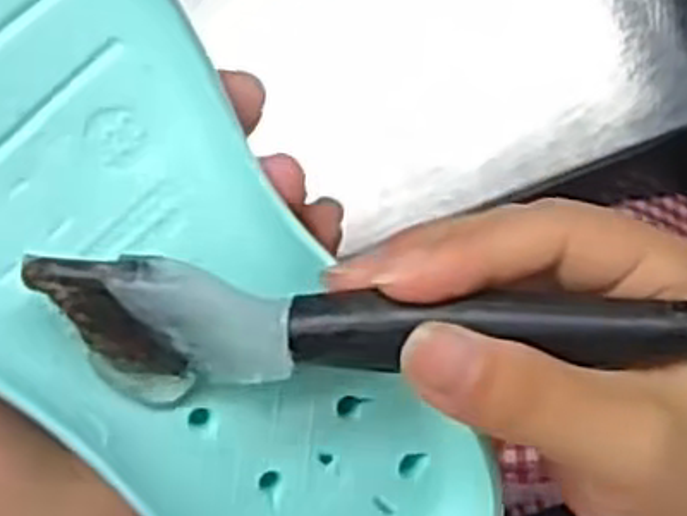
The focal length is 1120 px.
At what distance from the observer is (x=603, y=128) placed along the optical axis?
51.6cm

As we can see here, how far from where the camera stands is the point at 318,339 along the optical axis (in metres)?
0.239

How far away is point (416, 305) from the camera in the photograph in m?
0.235

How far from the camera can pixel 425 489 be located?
0.918 ft

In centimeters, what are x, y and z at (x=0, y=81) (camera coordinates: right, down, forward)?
(-6.9, -3.6, 24.8)

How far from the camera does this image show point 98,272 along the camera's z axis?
234mm

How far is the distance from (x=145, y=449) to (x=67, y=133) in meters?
0.071

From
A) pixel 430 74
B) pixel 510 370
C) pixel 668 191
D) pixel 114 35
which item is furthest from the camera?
pixel 668 191

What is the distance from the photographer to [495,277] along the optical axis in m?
0.234

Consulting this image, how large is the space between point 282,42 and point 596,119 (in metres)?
0.149

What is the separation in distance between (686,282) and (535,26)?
1.001ft

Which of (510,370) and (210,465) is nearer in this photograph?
(510,370)

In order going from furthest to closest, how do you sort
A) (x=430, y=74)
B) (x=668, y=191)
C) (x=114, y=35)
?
(x=668, y=191)
(x=430, y=74)
(x=114, y=35)

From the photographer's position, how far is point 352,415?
0.276 metres

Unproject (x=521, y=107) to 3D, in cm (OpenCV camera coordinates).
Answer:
(8.4, -7.1, 52.1)

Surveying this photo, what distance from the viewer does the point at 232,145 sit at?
0.832 ft

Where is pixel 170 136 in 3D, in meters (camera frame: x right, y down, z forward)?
(-0.037, -0.026, 0.255)

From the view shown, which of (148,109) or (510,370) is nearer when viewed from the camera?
(510,370)

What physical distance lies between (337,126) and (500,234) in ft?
0.977

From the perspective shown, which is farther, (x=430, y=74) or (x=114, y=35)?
(x=430, y=74)

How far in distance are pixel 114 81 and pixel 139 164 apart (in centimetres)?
1.8

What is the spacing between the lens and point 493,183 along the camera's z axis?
522 millimetres

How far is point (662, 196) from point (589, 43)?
11.8cm
